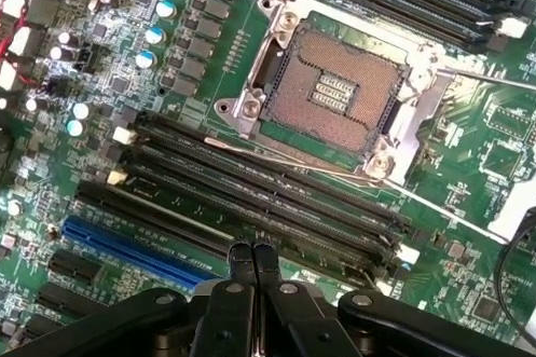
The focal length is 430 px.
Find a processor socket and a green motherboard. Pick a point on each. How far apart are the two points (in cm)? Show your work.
Processor socket: at (332, 93), depth ≈ 21.2 cm
Green motherboard: at (481, 136), depth ≈ 21.1 cm
Offset across the image ≈ 7.8 cm
Depth offset = 21.2 − 21.1 = 0.1 cm
Total distance = √(offset across the image² + depth offset²) = √(7.8² + 0.1²) = 7.8 cm
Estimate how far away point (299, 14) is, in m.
0.207
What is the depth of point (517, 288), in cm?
21.8
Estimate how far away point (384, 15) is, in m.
0.206
